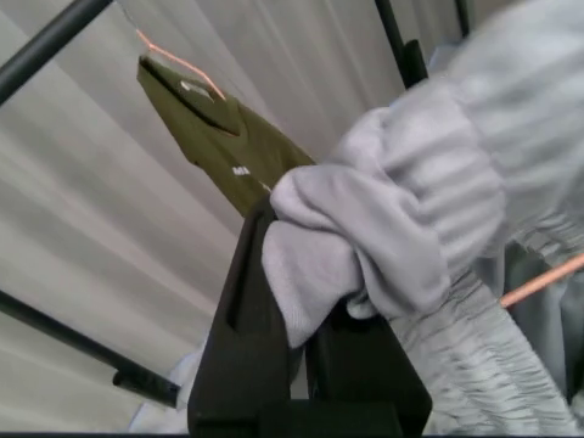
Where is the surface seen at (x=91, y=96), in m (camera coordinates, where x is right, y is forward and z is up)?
(-0.515, 0.967, 0.316)

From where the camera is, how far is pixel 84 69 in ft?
3.068

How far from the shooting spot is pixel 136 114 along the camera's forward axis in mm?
1064

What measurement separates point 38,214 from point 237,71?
0.713 m

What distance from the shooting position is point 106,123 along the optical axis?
101.5 centimetres

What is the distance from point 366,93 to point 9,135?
1288 millimetres

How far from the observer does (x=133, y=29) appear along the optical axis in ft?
3.223

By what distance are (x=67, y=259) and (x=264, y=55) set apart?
2.876 ft

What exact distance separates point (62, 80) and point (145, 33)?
0.250 metres

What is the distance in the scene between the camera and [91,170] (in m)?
1.034

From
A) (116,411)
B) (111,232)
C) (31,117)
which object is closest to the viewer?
(31,117)

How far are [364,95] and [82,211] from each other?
116.8cm

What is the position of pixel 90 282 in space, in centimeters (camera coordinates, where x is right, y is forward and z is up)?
(-61.0, 113.8, -19.4)

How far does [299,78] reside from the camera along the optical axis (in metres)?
1.409

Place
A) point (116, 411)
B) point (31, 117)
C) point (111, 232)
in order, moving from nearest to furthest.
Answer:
point (31, 117) → point (111, 232) → point (116, 411)

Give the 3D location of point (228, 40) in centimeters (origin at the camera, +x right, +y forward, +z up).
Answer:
(-19.3, 117.2, 53.6)

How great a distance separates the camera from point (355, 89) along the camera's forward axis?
63.69 inches

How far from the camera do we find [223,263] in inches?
57.13

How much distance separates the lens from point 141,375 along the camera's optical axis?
0.615 m

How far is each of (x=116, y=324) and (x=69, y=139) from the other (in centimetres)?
62.3

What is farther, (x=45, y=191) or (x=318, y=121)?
(x=318, y=121)

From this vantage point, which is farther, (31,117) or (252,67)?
(252,67)

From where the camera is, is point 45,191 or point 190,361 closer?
point 45,191
